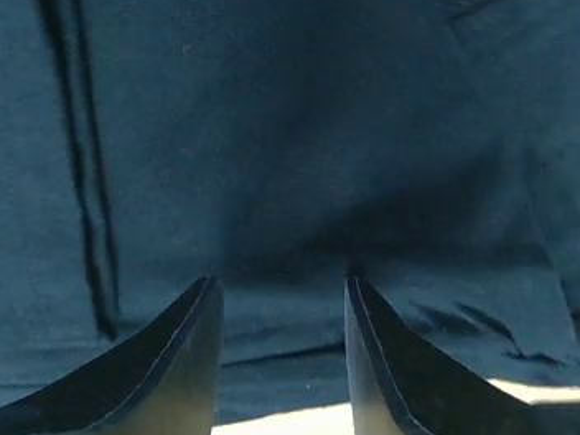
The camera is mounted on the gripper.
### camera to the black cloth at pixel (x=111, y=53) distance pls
Somewhere near 4.8 in.

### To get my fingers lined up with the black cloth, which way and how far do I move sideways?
Roughly 1.2 in to the left for the black cloth.

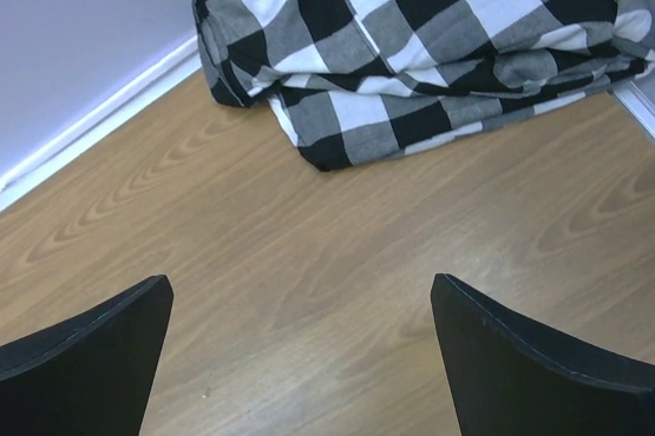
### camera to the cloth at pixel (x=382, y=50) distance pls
Somewhere near 14.0 in.

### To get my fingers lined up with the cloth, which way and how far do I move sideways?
Roughly 2.3 in to the right for the cloth.

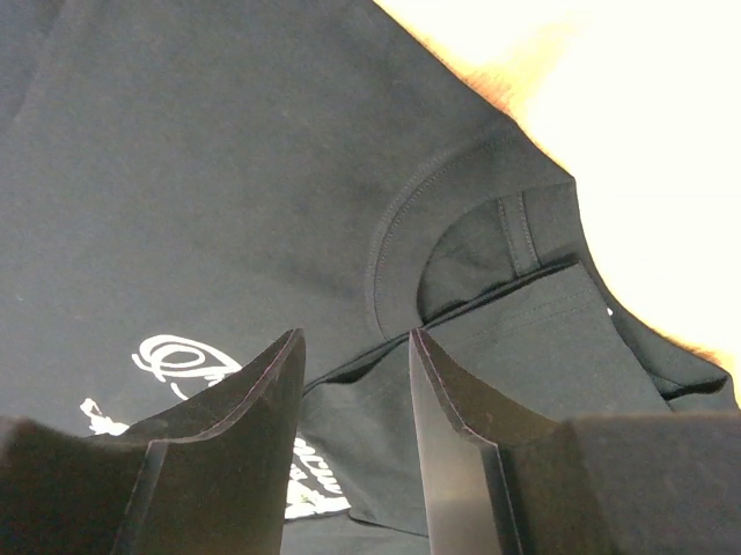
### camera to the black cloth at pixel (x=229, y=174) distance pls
Somewhere near 8.5 in.

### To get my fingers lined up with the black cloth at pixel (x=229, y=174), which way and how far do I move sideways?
Roughly 2.4 in to the left for the black cloth at pixel (x=229, y=174).

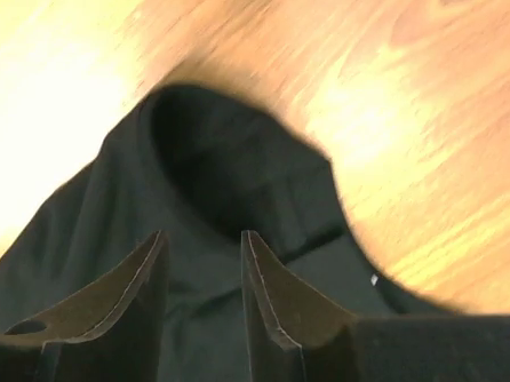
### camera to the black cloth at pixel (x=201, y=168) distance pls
Somewhere near 7.6 in.

